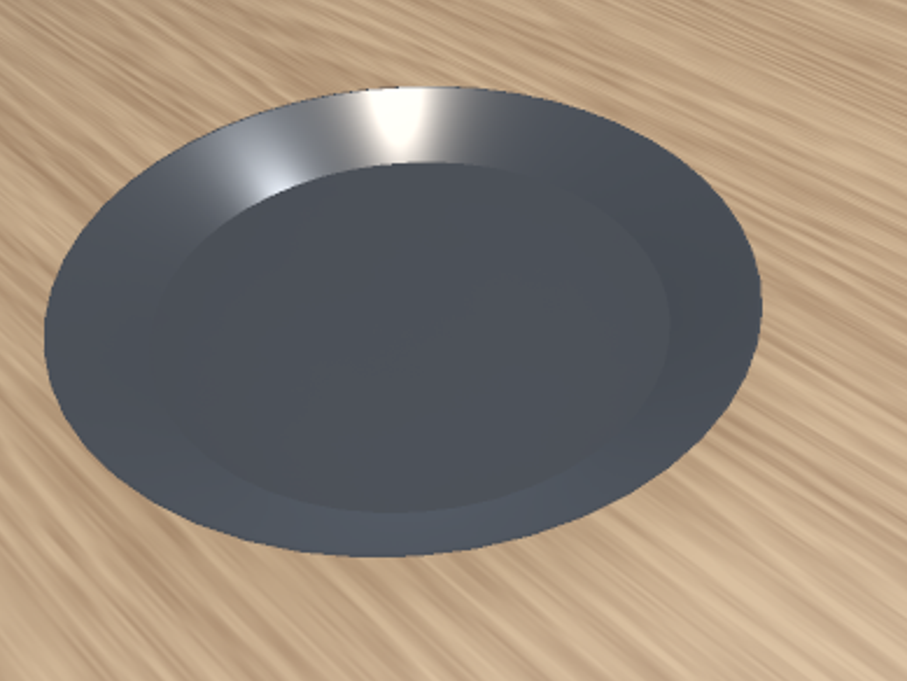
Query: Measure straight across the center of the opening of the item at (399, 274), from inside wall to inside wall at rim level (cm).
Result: 21.7
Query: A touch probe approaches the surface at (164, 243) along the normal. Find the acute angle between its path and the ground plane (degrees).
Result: 57
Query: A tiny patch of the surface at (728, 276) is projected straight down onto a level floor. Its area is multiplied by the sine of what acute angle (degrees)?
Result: 57
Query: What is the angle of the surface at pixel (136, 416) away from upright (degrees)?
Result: 57
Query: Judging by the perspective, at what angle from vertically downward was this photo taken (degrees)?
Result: 47
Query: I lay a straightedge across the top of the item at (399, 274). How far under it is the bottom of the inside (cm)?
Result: 1.7
